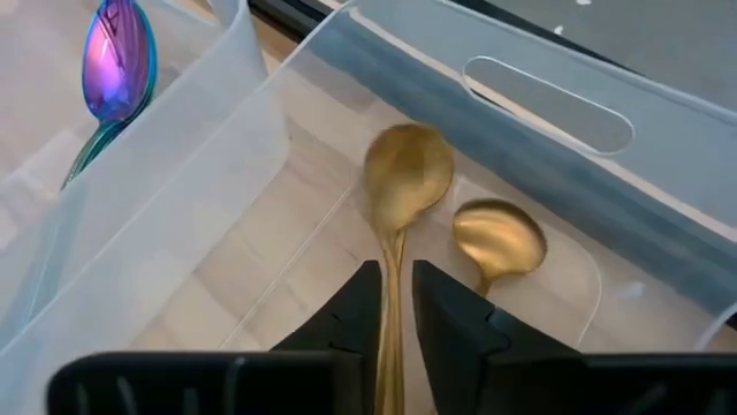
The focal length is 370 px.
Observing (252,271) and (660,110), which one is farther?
(252,271)

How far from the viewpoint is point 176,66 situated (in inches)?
9.11

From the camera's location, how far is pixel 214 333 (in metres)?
0.165

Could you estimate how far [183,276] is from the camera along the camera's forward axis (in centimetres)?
17.4

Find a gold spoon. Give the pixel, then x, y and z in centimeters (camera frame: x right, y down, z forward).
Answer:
(401, 197), at (1.5, -0.5, 16.0)

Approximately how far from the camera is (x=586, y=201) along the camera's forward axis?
15.4cm

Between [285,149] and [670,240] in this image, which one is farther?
[285,149]

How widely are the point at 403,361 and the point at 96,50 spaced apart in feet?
0.653

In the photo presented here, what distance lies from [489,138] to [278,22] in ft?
0.512

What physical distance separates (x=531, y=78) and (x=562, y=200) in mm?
63

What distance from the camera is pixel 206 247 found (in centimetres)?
17.7

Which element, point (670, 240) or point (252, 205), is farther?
point (252, 205)

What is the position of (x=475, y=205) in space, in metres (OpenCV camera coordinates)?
(0.049, -0.002, 0.167)

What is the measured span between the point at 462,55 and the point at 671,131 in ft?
0.220

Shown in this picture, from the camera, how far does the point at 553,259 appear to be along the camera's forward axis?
165mm

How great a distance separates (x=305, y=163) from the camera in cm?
19.6

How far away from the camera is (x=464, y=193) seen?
0.589 feet

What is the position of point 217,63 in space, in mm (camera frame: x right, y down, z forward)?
(-48, -48, 121)
